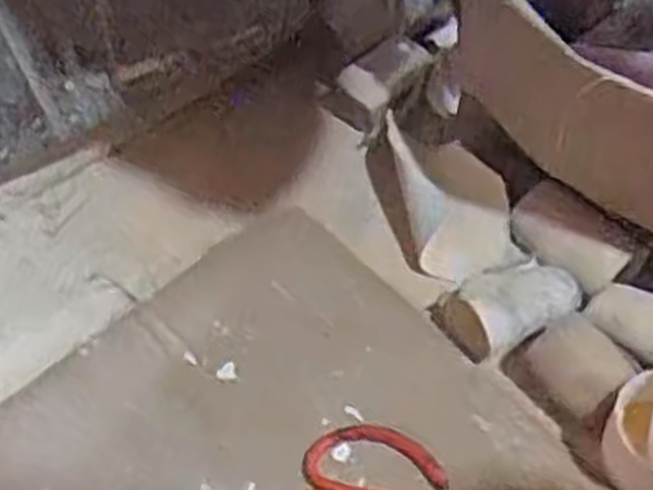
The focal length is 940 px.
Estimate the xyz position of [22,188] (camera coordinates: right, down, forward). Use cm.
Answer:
(-21.3, -4.0, 65.9)

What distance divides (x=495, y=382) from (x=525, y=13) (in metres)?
0.226

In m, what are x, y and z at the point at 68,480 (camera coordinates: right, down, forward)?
(-0.153, 0.140, 0.558)

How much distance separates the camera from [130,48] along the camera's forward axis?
0.602m

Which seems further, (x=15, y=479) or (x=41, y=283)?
(x=41, y=283)

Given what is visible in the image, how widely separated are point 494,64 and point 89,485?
35.9 centimetres

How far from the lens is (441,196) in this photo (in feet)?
2.144

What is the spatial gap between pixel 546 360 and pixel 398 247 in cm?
12.9

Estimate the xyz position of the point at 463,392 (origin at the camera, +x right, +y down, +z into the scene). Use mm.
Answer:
(86, 92, 585)

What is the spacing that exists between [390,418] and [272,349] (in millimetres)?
90

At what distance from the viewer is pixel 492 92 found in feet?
2.016

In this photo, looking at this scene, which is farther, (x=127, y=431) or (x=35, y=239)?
(x=35, y=239)

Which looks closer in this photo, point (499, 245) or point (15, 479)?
point (15, 479)

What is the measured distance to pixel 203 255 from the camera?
2.144 ft

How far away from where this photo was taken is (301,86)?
685 millimetres

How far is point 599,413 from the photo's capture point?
1.824 feet

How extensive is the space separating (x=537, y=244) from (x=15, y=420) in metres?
0.352

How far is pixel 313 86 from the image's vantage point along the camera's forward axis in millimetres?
688

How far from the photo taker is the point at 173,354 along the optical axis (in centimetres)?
60.2

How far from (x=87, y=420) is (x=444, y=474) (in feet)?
0.720

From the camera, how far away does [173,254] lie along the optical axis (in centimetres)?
65.3
